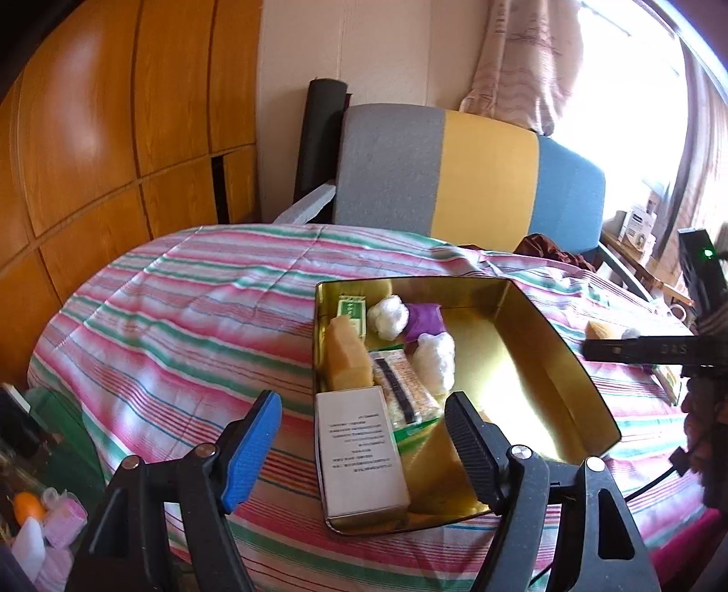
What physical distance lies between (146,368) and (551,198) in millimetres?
1258

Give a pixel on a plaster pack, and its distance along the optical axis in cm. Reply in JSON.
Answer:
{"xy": [401, 386], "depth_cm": 24.3}

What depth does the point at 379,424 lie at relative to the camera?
0.604 feet

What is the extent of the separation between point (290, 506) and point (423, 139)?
1.081 meters

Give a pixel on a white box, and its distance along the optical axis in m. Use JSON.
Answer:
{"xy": [359, 455], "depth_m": 0.165}

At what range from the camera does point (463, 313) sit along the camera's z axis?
1.247ft

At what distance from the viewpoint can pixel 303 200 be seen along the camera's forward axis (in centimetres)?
83.1

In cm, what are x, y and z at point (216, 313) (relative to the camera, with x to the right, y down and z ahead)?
(-20.5, -0.6, 35.9)

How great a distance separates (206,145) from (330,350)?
1.069 metres

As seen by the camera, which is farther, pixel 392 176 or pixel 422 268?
pixel 392 176

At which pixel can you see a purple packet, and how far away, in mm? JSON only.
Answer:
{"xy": [423, 321], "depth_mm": 322}

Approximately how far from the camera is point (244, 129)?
1.000 metres

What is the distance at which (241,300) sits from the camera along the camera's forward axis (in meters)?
0.386

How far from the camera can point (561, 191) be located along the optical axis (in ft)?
2.624

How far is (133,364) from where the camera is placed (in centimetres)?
26.4

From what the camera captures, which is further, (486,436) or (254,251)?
(254,251)

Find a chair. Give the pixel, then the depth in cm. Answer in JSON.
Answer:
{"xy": [478, 169], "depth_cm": 85.0}

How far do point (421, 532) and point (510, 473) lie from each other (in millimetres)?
155

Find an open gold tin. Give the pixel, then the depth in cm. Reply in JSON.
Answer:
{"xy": [523, 373], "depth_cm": 29.6}

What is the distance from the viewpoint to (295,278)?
1.425ft

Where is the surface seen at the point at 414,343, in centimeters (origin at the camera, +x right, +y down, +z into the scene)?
(6.6, 3.1, 34.2)

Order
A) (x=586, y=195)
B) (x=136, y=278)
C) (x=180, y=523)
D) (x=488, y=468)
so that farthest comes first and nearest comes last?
1. (x=586, y=195)
2. (x=136, y=278)
3. (x=180, y=523)
4. (x=488, y=468)

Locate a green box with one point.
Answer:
[351, 309]
